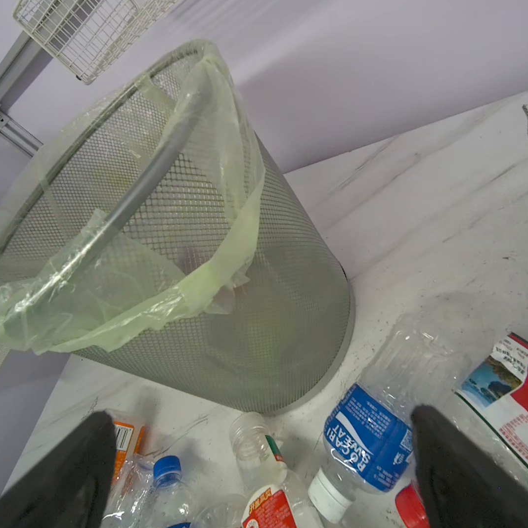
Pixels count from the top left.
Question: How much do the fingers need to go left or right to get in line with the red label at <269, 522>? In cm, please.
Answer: 0.7 centimetres to the right

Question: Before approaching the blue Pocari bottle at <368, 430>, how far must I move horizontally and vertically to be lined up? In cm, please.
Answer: 8.1 centimetres to the right, then 14.6 centimetres down

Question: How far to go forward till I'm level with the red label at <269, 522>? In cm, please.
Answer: 7.4 centimetres

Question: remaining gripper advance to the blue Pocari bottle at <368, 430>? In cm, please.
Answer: 10.2 centimetres

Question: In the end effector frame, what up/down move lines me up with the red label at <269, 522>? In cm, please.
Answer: 20.9 centimetres down

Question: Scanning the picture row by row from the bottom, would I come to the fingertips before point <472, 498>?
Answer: no

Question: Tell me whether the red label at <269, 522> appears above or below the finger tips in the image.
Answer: below

